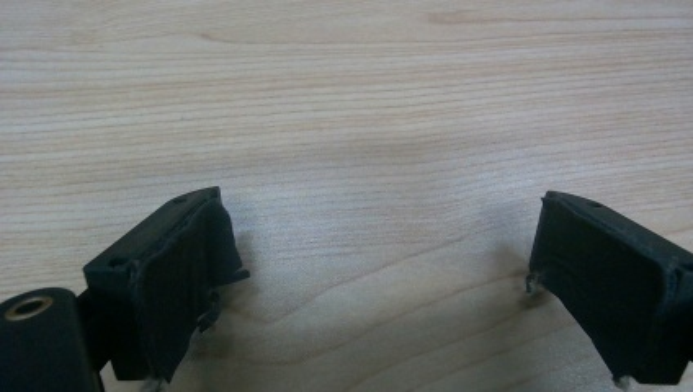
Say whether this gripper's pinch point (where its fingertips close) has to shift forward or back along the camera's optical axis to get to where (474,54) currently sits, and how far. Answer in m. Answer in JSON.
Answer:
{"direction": "forward", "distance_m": 0.024}

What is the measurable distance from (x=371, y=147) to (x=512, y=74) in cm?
6.4

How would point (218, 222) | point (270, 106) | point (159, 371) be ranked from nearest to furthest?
point (159, 371), point (218, 222), point (270, 106)

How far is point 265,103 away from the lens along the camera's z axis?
0.125 m

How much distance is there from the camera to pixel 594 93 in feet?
0.423

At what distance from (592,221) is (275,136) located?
0.299ft

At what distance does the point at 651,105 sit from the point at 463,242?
92mm

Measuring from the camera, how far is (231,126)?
0.120 meters

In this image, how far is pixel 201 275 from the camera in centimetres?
7.8

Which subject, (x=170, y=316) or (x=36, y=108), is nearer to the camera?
(x=170, y=316)

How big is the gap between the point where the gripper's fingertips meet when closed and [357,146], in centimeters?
2.5

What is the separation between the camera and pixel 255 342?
91mm

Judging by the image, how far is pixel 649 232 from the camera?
66 mm

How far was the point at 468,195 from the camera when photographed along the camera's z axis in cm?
11.1

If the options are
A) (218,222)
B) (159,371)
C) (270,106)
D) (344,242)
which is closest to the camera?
(159,371)

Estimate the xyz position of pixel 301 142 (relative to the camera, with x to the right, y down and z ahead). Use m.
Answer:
(-0.014, -0.017, 0.118)

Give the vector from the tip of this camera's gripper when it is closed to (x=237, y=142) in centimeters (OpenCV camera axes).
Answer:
(-4.6, -2.4, 0.5)

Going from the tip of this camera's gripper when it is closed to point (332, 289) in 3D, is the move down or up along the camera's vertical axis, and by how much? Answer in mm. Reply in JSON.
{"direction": "down", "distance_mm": 19}

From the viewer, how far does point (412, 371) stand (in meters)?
0.089

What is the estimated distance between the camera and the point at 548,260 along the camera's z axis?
8.3cm

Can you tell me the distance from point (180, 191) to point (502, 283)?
99 mm

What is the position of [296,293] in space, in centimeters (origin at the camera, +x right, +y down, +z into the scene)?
(-1.3, 2.7, 9.7)

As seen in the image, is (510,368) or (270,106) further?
(270,106)

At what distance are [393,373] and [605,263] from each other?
54 mm

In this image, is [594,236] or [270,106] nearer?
[594,236]

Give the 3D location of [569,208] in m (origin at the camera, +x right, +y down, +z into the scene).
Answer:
(0.049, 0.003, 0.076)

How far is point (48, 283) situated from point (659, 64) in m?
0.220
